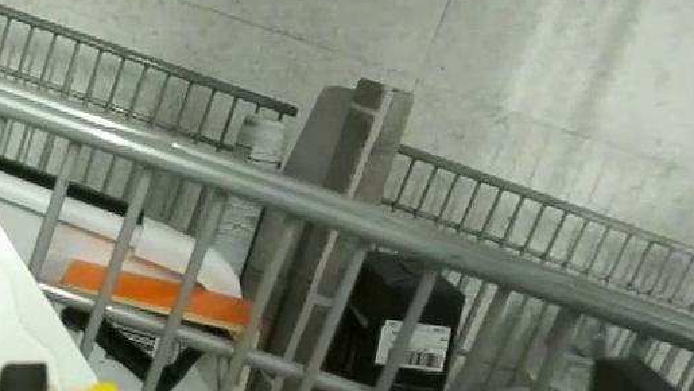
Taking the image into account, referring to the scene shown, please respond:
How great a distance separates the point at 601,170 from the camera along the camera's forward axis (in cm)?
106.3

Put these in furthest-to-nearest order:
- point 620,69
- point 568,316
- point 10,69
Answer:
point 620,69 → point 10,69 → point 568,316

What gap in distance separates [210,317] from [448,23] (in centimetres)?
48.0

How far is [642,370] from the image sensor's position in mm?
159

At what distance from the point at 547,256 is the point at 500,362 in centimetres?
10.3

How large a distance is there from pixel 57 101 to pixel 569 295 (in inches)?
5.61

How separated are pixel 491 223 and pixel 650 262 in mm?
176

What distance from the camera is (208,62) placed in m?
0.976

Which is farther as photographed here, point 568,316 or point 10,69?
point 10,69

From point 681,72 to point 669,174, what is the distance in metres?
0.099

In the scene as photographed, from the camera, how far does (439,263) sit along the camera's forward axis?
26.7 centimetres

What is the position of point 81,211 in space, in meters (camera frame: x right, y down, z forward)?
(-0.181, 0.009, 0.662)

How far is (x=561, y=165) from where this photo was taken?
3.459 feet

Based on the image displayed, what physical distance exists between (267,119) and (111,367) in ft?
0.974

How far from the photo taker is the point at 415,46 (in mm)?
1009

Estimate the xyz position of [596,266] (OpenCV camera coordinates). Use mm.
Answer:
(227, 69, 991)

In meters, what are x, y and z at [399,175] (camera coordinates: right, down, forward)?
(0.043, -0.016, 0.889)

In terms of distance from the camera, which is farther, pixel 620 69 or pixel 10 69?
pixel 620 69

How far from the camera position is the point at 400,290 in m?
0.783

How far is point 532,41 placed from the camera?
102.9 cm

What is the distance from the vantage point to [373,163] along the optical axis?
0.827 m

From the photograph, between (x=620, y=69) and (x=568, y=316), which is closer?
(x=568, y=316)

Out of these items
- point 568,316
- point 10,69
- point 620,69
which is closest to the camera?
point 568,316
